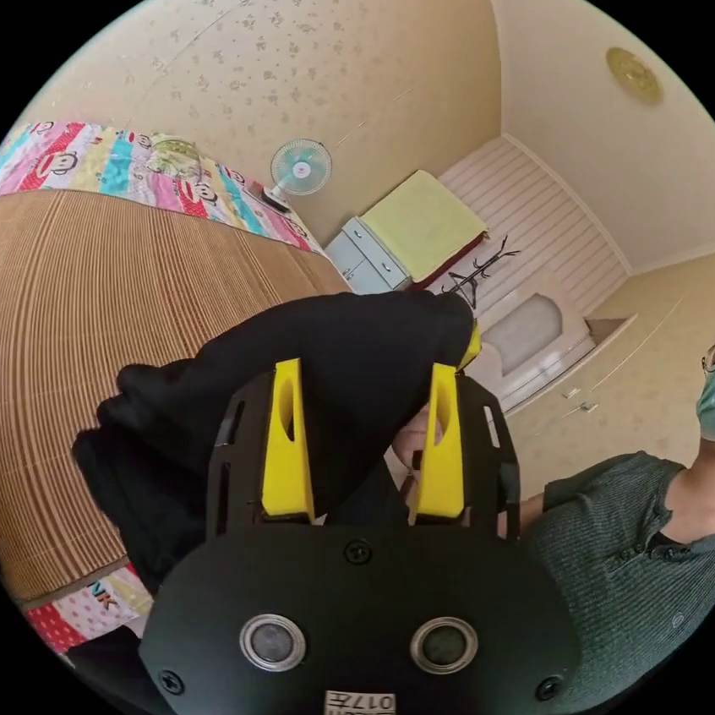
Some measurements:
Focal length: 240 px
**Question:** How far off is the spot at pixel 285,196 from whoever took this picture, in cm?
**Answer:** 135.5

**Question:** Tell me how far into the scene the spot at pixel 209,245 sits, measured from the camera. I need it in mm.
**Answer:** 598

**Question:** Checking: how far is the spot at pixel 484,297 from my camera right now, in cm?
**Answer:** 222.6

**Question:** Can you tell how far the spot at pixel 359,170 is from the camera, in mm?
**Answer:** 1762

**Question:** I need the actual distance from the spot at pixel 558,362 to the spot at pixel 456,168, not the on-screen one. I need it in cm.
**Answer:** 254.2

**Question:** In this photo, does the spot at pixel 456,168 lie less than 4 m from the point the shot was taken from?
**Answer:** Yes

